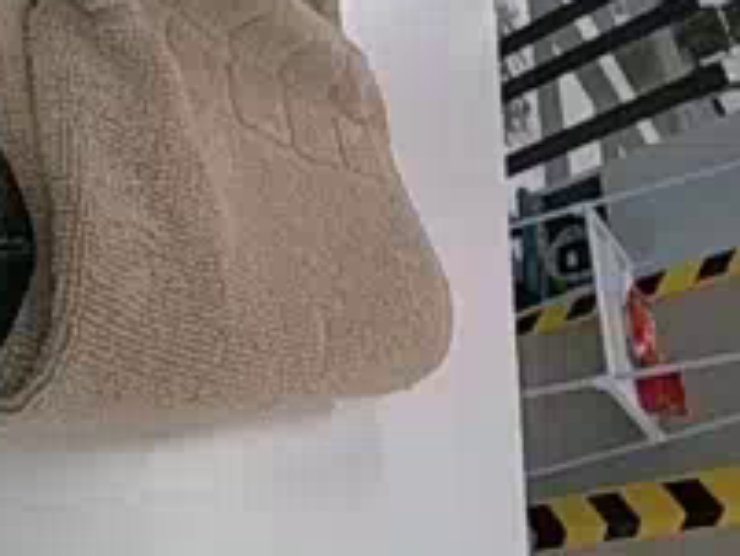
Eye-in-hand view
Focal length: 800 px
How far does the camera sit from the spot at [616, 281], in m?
2.097 m

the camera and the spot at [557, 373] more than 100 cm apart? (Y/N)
Y

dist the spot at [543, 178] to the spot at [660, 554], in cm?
151.6 cm

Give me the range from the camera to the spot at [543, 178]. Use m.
3.182 m

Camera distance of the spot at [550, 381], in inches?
92.4 in

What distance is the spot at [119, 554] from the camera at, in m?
0.207 m

